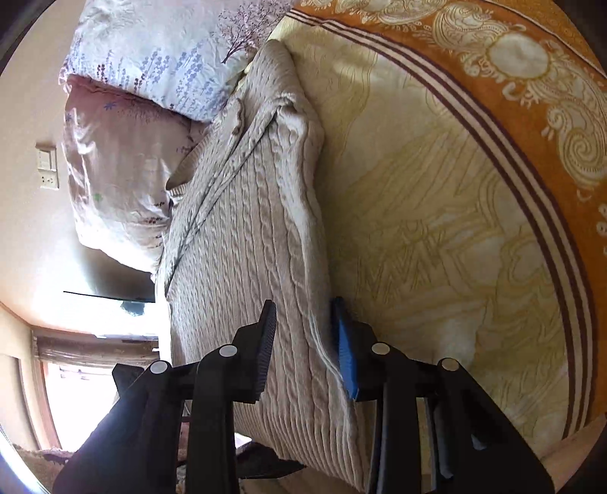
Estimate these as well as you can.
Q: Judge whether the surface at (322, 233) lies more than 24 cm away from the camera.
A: No.
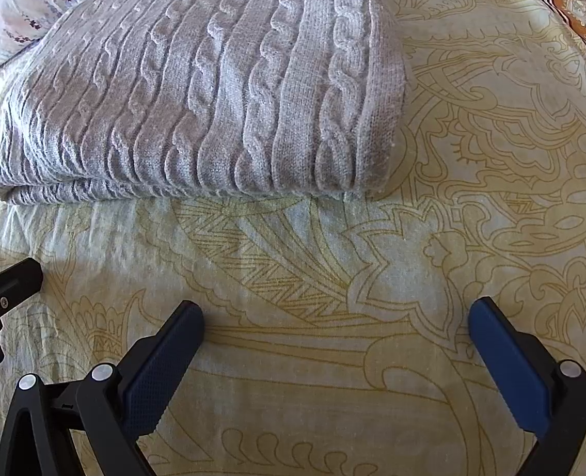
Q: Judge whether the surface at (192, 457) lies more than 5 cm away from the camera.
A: Yes.
